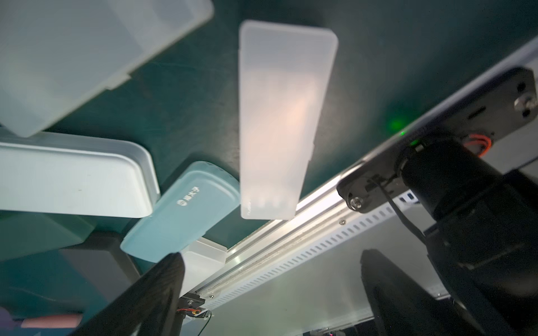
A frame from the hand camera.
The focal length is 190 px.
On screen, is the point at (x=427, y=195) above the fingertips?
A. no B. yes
B
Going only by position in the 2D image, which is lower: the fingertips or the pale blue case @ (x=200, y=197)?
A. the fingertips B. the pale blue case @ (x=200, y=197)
A
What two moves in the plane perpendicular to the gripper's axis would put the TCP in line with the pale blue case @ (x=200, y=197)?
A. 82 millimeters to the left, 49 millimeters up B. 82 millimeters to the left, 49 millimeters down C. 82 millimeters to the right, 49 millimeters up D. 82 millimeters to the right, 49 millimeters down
B
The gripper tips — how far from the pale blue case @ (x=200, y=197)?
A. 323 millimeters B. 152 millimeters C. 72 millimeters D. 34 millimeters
B
